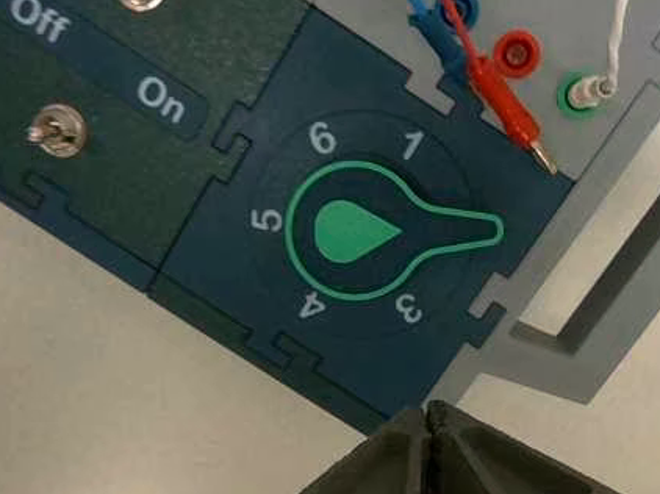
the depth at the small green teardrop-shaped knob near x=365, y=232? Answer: Depth: 19.6 cm.
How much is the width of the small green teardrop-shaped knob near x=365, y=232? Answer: About 2.0 cm.
